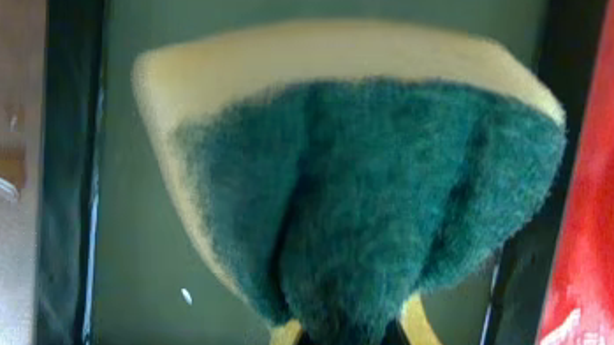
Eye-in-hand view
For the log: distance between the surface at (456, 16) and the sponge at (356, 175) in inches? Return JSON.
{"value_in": 6.8}
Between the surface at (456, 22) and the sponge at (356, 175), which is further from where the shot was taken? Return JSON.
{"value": "surface at (456, 22)"}
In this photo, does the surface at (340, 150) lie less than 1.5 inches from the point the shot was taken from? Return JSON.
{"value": false}
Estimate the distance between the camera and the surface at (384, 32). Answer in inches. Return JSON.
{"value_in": 8.8}
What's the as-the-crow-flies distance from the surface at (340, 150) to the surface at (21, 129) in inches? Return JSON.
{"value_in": 8.1}
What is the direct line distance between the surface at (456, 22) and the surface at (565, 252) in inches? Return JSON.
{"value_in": 4.6}
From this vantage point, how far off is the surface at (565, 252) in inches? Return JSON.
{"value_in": 9.9}
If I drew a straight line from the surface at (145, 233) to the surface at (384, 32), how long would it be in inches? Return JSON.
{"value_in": 5.1}
